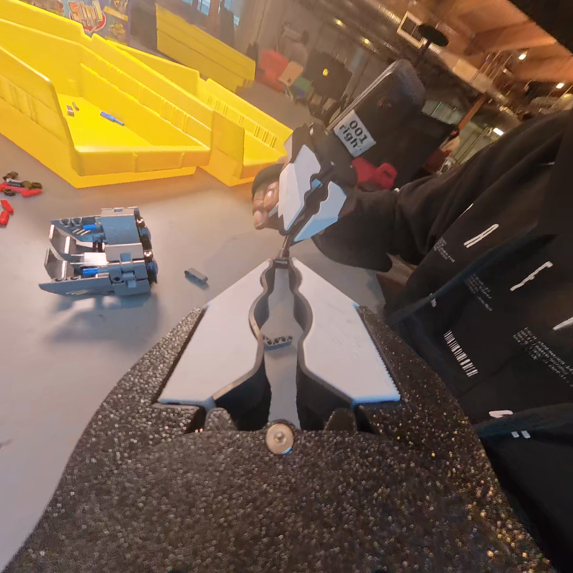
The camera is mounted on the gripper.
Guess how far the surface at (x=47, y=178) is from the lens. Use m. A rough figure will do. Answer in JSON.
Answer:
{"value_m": 0.27}
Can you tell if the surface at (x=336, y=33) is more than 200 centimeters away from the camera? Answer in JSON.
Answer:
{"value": true}
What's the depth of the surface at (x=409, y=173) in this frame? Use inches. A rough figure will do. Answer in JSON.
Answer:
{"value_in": 47}
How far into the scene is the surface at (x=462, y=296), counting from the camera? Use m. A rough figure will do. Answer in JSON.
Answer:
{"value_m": 0.25}
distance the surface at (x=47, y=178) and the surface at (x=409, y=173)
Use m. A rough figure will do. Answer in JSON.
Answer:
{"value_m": 1.34}
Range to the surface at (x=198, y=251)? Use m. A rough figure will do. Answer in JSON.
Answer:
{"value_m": 0.29}
